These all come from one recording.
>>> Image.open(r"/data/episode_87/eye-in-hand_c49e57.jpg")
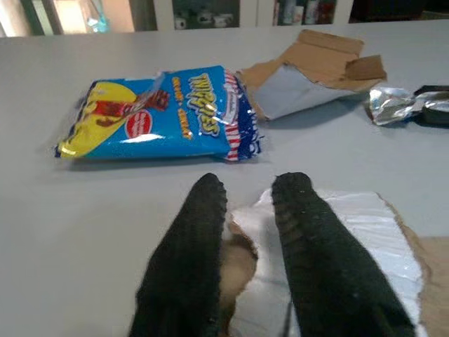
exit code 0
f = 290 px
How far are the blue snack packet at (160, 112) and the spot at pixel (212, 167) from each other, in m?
0.055

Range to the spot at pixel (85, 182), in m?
0.198

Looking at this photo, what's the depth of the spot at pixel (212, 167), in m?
0.210

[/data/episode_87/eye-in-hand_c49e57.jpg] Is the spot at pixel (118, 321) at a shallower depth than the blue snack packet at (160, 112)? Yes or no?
yes

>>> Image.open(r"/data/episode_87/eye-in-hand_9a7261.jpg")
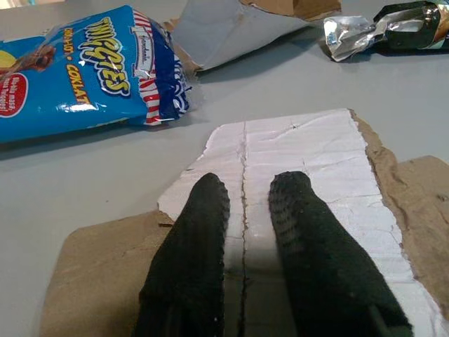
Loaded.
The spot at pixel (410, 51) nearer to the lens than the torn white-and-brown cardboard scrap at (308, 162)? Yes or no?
no

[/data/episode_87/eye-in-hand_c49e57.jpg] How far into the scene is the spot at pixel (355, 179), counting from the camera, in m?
0.197

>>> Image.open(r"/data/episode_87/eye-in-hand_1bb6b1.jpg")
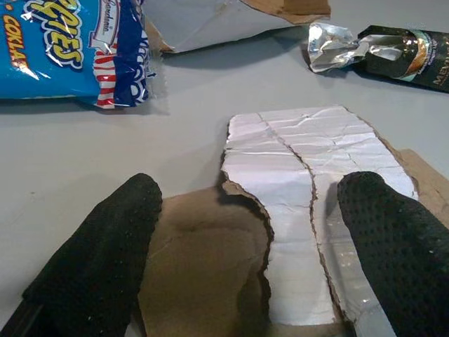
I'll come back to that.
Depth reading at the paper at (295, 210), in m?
0.105

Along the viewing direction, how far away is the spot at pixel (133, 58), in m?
0.139

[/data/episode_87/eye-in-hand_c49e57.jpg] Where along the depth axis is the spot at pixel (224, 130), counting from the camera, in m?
0.210

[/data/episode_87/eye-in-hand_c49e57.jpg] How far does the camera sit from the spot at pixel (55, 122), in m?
0.267

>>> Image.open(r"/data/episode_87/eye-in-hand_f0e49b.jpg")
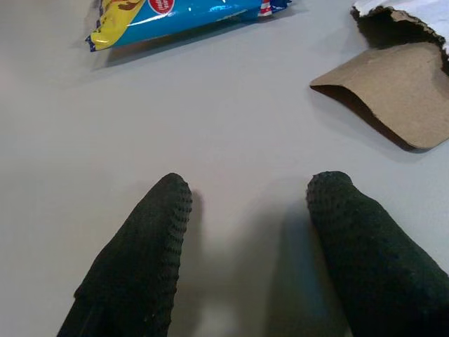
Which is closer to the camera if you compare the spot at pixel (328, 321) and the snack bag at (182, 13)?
spot at pixel (328, 321)

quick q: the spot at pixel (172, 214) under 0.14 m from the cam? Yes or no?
yes

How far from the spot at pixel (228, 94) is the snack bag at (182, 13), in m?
0.076

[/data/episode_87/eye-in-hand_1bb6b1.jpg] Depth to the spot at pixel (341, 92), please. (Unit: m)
0.193

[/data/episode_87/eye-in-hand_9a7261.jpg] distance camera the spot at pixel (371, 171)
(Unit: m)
0.117

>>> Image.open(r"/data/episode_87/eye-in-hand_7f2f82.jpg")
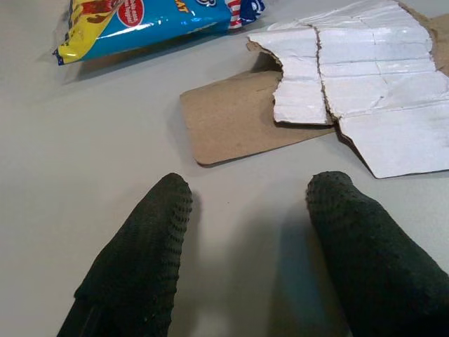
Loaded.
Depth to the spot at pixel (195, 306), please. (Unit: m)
0.089

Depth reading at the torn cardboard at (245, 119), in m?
0.131

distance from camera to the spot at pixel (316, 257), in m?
0.092

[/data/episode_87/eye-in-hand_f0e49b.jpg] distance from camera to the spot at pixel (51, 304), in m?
0.103

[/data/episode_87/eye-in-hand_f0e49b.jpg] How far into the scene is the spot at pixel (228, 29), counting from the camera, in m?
0.199

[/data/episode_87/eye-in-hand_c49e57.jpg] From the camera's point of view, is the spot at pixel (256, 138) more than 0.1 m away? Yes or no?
yes

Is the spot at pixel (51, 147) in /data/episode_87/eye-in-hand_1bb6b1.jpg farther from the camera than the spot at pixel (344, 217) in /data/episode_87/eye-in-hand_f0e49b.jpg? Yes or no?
yes

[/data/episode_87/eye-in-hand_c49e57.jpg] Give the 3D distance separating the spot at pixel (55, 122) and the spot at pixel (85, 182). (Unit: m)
0.109

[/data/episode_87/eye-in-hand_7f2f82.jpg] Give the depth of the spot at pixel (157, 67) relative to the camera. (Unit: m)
0.189

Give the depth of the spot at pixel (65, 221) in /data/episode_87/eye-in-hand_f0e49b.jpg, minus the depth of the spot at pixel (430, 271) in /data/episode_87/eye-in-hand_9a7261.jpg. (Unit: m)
0.041

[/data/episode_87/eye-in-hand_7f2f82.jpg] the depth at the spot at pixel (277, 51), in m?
0.140

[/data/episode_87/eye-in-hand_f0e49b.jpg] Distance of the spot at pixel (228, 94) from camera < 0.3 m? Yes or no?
yes

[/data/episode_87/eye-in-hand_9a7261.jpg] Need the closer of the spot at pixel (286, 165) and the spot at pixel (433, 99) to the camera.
spot at pixel (286, 165)

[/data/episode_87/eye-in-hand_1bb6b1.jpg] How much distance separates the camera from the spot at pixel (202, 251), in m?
0.101

